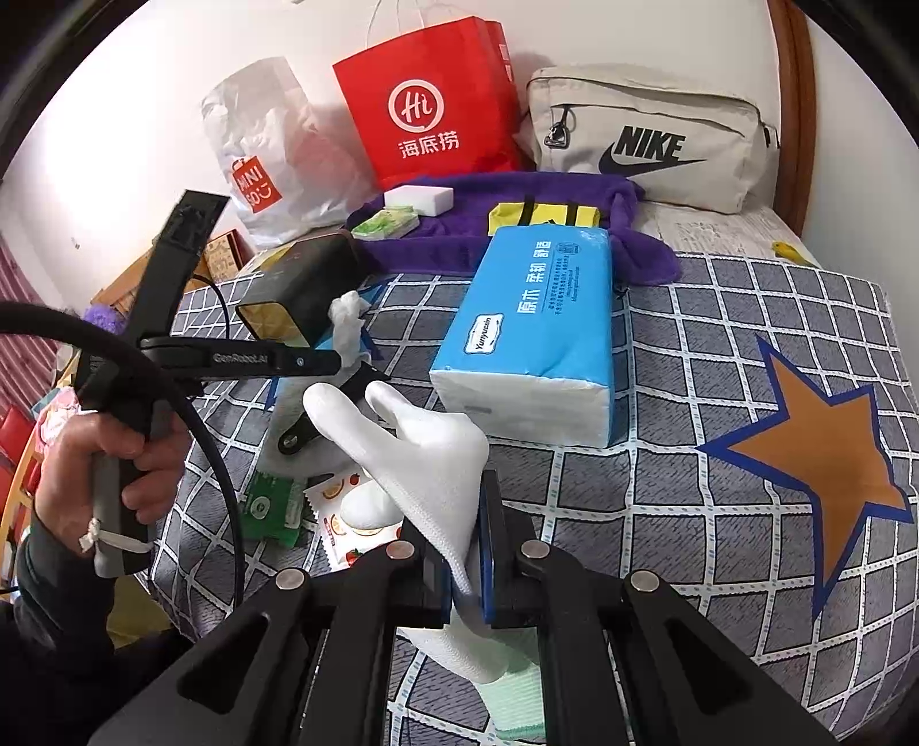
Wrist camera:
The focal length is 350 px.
Operator: Is the part of the beige Nike bag at (x=687, y=141) lost if only the right half of the frame is kept?
1: yes
2: no
Robot: 2: no
Operator: Pushing the beige Nike bag at (x=687, y=141) leftward: does that bring it nearer the image centre?
1: no
2: yes
Robot: 2: yes
